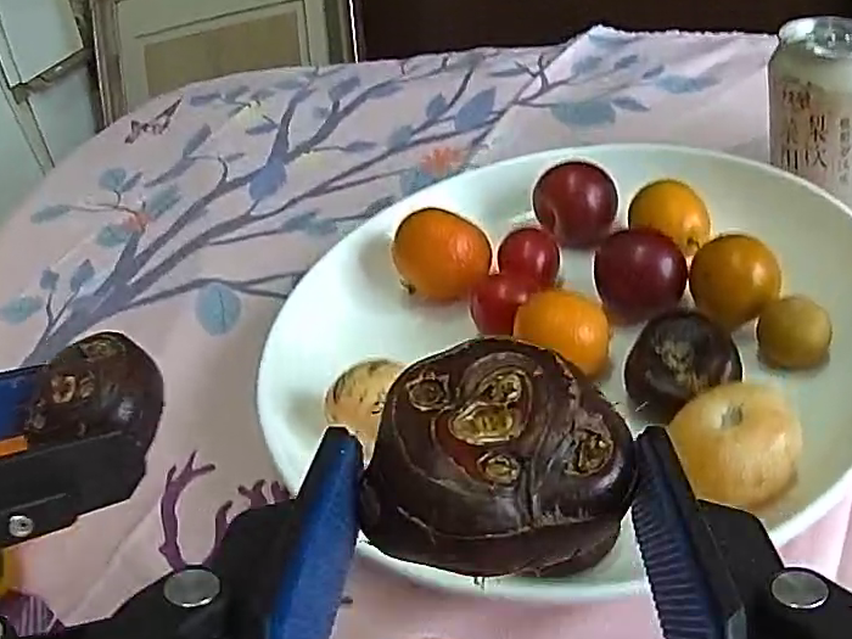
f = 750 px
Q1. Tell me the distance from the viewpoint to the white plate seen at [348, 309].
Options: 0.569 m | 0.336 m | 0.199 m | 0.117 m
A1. 0.336 m

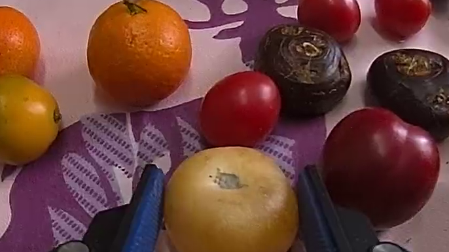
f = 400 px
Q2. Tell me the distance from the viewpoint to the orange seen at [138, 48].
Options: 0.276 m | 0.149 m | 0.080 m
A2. 0.149 m

